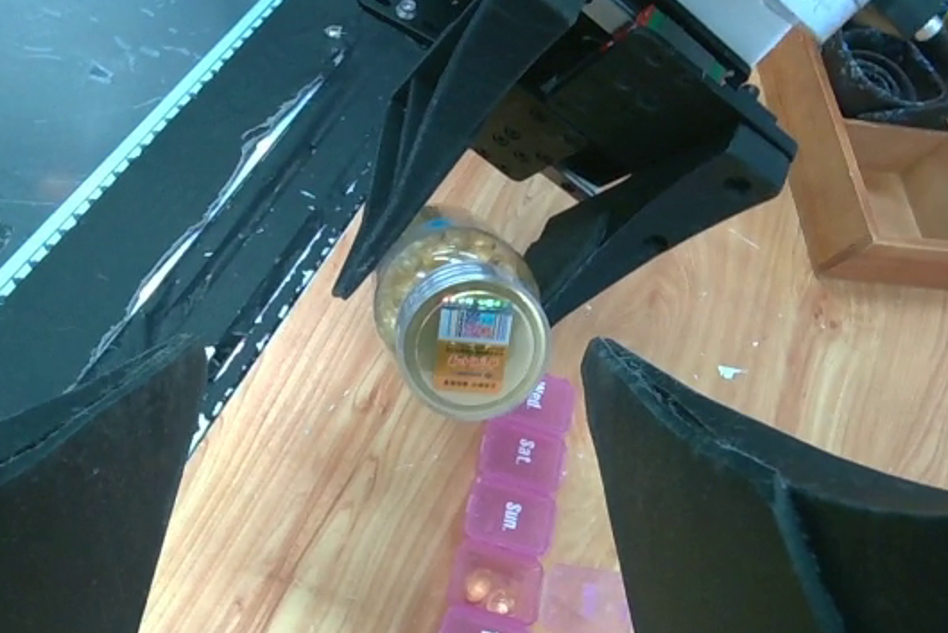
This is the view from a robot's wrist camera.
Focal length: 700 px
Input: fingertips—the bottle distance, in centimetres?
Output: 2.9 centimeters.
